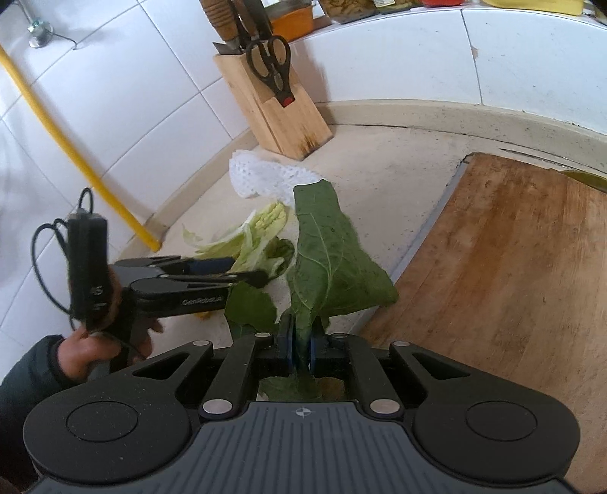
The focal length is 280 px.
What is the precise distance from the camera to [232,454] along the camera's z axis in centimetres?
4.0

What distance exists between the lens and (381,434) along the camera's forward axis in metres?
0.046

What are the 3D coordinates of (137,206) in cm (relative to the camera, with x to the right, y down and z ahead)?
(-31.3, -9.7, 46.7)

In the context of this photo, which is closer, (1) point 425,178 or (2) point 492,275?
(2) point 492,275

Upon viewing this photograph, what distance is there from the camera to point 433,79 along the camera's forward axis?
0.284m

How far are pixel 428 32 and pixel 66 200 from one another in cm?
61.0

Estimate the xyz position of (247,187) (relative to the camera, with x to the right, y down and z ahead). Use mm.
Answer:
(-81, -102, 402)

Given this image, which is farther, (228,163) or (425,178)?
(228,163)

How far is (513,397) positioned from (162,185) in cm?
56.9

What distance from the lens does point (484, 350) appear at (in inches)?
5.47

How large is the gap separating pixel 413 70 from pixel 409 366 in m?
0.375

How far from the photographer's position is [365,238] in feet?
0.893

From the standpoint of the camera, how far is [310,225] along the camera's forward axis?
145 mm

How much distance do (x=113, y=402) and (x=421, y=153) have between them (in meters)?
0.366

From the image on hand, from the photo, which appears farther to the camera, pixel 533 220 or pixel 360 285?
pixel 533 220

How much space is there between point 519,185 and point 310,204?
19.5cm

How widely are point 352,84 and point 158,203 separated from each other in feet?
1.349

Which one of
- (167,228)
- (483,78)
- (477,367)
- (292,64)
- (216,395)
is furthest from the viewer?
(167,228)

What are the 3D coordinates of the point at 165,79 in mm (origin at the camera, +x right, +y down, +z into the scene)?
(-255, -330, 408)

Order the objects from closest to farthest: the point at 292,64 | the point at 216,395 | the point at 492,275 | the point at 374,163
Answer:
the point at 216,395 < the point at 492,275 < the point at 374,163 < the point at 292,64

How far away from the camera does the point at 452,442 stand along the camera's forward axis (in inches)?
1.58

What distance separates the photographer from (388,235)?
0.261 meters

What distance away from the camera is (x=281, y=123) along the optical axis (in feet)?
1.299
